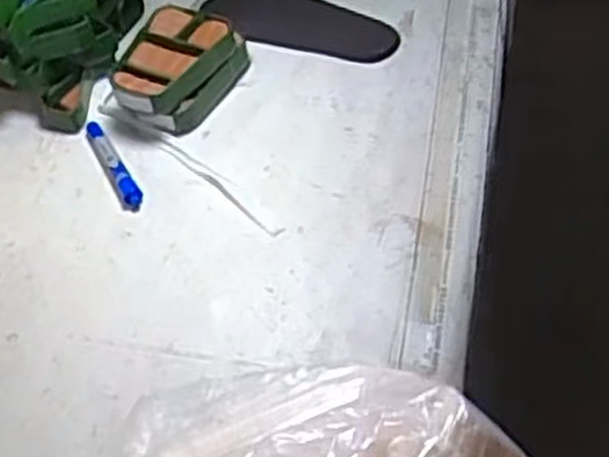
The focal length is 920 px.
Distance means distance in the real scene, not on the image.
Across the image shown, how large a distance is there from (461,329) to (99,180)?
42.4 centimetres

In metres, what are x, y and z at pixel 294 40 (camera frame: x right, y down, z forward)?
(-0.012, -0.226, 1.106)

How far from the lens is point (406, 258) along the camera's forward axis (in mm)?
882

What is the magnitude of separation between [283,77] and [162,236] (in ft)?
0.820

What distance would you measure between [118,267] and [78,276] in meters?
0.040

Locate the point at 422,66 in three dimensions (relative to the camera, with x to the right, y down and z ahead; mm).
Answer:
(134, -183, 1035)

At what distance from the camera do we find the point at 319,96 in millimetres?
1031

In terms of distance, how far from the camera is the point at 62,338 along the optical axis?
852 millimetres

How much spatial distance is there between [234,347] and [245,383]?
175 millimetres

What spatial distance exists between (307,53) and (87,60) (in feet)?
0.840

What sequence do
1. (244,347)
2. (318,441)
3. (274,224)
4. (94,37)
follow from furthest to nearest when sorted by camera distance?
1. (94,37)
2. (274,224)
3. (244,347)
4. (318,441)

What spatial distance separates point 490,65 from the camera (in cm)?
103.8

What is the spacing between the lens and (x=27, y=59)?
3.367 feet

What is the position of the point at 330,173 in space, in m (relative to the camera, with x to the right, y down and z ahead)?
(0.027, -0.057, 0.958)

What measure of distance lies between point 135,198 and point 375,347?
30.8 centimetres

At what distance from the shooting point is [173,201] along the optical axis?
0.958m

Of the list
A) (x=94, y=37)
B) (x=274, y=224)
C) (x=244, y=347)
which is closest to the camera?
(x=244, y=347)

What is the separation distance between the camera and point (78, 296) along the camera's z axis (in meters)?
0.887

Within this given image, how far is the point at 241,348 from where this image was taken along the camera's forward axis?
836 millimetres

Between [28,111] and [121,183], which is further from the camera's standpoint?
[28,111]

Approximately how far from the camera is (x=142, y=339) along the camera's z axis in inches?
33.40

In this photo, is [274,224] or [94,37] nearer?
[274,224]
